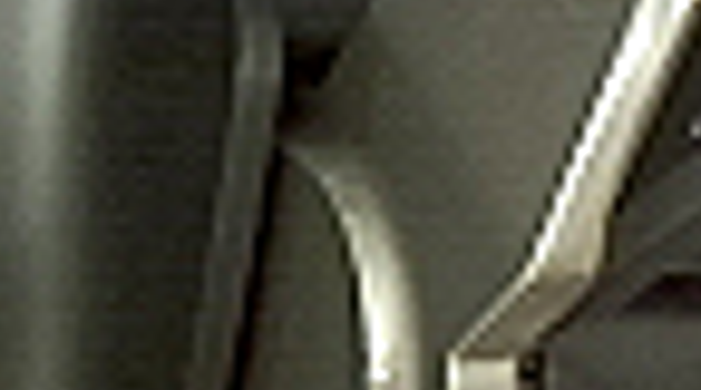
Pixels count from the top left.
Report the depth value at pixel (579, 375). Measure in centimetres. Its depth is about 18.4 centimetres.
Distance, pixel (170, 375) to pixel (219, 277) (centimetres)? I'd say 2.8 centimetres.
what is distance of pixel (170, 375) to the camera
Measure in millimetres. Close to 206 millimetres.
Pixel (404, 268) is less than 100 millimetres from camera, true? Nope.
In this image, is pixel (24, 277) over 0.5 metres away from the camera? Nope.
